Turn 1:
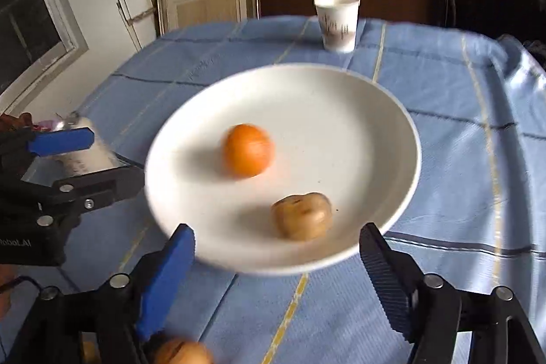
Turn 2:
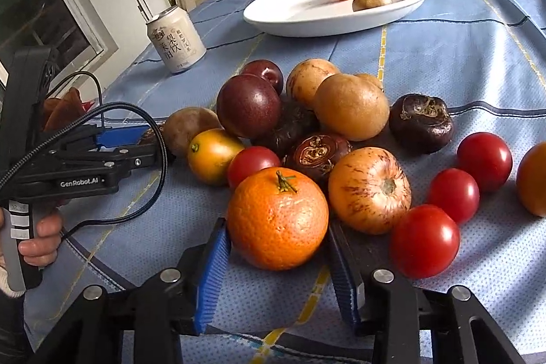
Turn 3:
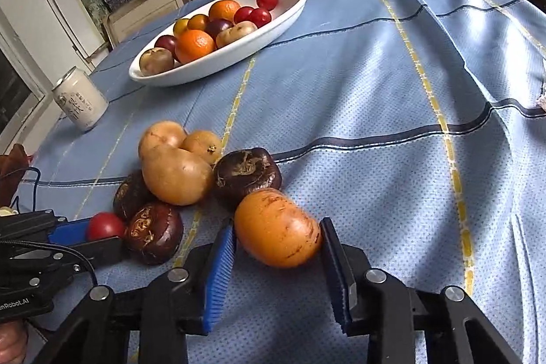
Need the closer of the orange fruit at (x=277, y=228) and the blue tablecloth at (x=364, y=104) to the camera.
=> orange fruit
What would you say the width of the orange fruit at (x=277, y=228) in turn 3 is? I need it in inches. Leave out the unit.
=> 1.5
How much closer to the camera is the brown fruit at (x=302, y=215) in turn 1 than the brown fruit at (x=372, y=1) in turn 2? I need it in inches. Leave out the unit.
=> 2.1
